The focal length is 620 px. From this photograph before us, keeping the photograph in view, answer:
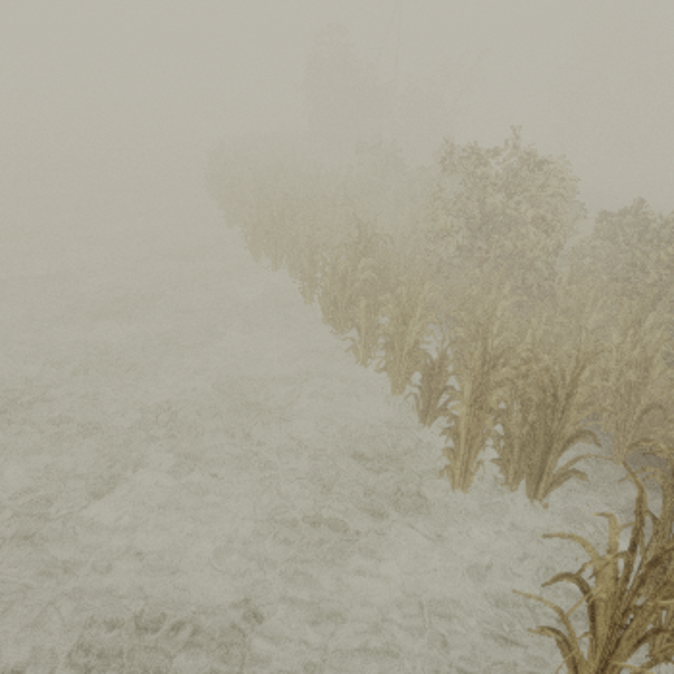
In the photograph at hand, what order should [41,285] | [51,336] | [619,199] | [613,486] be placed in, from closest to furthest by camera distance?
[613,486], [51,336], [41,285], [619,199]

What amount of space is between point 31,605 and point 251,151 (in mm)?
32182

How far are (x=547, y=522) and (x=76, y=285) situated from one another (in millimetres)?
10795

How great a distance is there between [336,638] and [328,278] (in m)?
7.77

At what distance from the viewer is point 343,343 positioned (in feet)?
38.1

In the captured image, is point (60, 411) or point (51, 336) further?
point (51, 336)

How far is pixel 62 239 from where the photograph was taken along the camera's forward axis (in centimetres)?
1739

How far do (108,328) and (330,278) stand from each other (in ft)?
13.9

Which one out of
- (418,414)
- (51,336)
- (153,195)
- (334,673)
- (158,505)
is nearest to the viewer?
(334,673)

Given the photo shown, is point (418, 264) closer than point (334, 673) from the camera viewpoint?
No

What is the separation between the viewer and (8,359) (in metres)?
9.22

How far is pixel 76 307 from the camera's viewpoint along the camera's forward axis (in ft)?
39.2

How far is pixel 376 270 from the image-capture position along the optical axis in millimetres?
12241

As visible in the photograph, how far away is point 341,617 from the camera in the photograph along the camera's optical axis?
5.13m

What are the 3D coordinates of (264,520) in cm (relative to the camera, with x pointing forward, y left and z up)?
(625, 77, -194)

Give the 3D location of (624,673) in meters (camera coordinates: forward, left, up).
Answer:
(4.97, -2.30, -2.72)

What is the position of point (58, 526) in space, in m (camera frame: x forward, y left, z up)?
(5.67, 2.75, -1.87)

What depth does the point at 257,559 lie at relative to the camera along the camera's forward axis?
566cm

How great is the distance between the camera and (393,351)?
9002 millimetres

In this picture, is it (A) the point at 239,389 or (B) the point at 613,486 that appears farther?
(A) the point at 239,389
